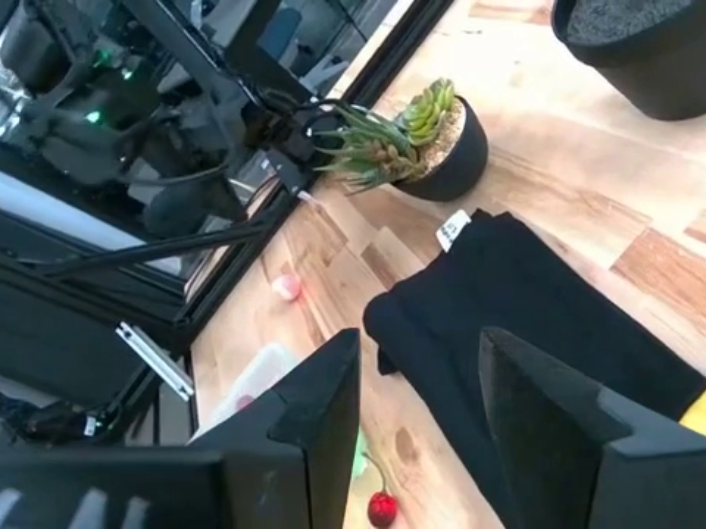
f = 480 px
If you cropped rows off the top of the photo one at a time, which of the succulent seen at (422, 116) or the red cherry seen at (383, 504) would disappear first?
the succulent

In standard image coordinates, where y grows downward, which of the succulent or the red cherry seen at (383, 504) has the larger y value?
the red cherry

